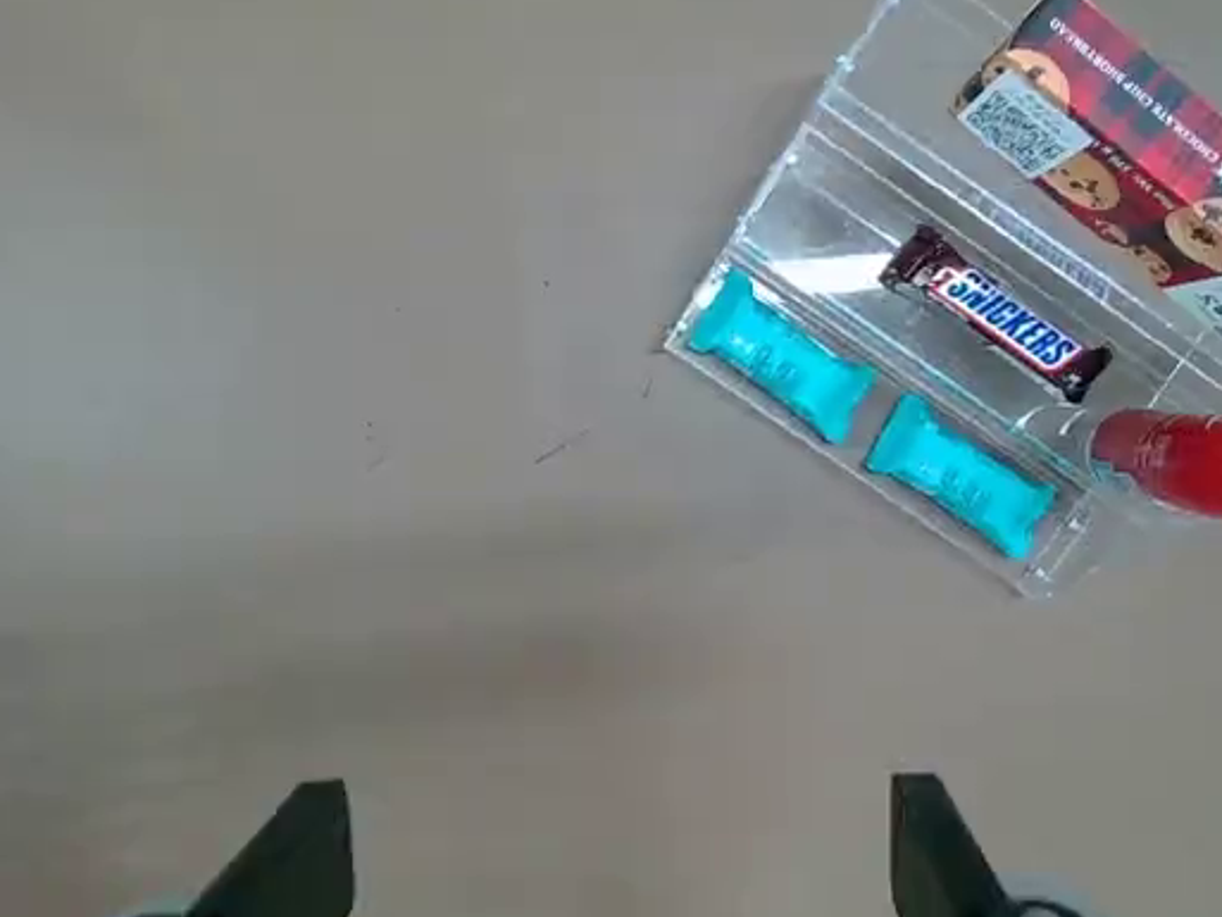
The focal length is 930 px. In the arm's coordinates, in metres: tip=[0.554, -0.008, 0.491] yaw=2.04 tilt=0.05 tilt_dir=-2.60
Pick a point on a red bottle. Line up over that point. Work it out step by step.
Red bottle: at (1213, 465)
Spot straight below the gripper: (673, 489)
Offset right in the image: about 0.265 m
Offset up in the image: about 0.029 m
Image right, in the arm's axes = (cos(yaw), sin(yaw)) = (cos(2.04), sin(2.04)) = (-0.452, 0.892)
Image up, in the arm's axes = (-sin(yaw), cos(yaw)) = (-0.892, -0.452)
Move = offset right * image right + offset up * image up = 0.265 * (-0.452, 0.892) + 0.029 * (-0.892, -0.452) = (-0.146, 0.223) m
Goal = tip + move = (0.554, -0.008) + (-0.146, 0.223) = (0.408, 0.215) m
Distance to move = sqrt((-0.146)^2 + 0.223^2) = 0.267 m
Lined up to begin with (within 0.02 m)? 0.267 >= 0.02, so no
